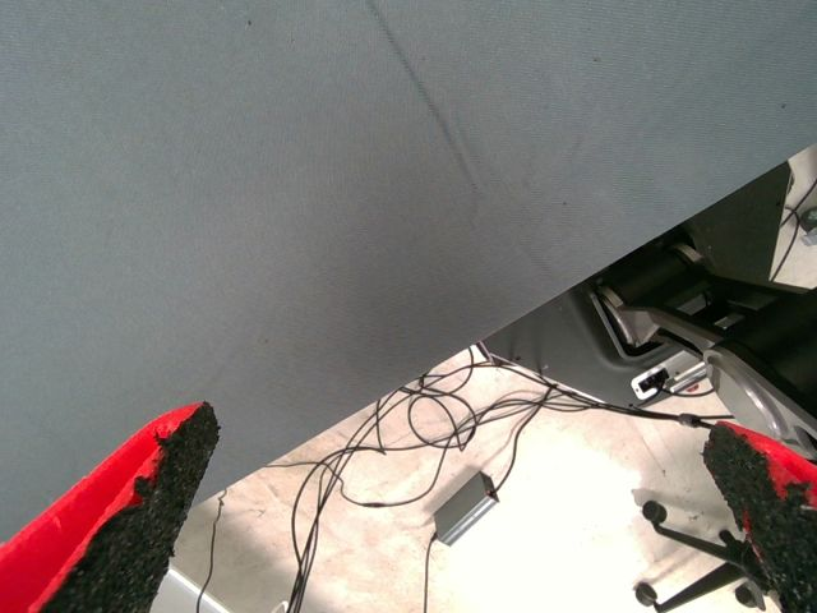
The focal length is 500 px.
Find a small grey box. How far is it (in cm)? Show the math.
Location: (472, 501)
Edges: (436, 534), (492, 482)
Size in the image = √((492 − 436)² + (534 − 482)²) = 76 px
Real size ≈ 22.9 cm
Distance from the camera = focal length × real size / size in the image = 500 × 22.9 / 76 = 150.7 cm
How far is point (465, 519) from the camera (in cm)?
141.1
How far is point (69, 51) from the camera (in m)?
0.190
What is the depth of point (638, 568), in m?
1.706
